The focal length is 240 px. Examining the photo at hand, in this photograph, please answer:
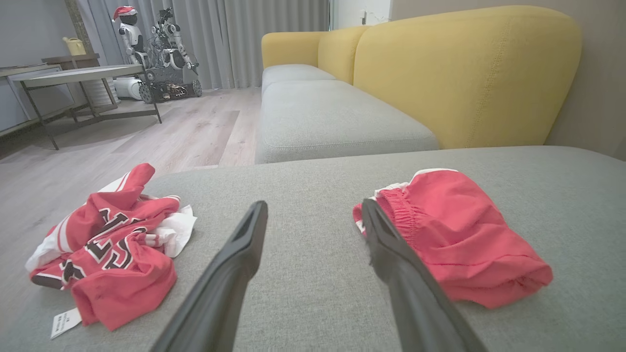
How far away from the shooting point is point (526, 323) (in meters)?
0.203

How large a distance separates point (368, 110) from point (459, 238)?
0.697 meters

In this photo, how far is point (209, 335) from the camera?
0.055m

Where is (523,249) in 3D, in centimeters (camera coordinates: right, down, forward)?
(19.1, 5.7, 21.0)

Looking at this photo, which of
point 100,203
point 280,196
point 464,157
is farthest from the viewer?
point 464,157

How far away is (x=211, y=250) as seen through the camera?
0.276 metres

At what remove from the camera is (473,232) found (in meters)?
0.224

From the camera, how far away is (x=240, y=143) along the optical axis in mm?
1589

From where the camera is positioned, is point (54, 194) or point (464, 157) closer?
point (464, 157)

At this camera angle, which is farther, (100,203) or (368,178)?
(368,178)

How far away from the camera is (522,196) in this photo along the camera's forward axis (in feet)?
1.140

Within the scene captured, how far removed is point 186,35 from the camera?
10.134ft

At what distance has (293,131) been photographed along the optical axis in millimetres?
710

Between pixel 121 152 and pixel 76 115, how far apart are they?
1.212 metres

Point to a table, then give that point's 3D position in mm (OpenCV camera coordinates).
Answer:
[83,75], at (-1502, -729, 1481)

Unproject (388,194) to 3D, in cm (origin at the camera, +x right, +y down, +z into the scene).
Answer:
(8.4, 0.9, 26.8)

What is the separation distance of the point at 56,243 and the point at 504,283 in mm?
452

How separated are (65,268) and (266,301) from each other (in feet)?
0.658
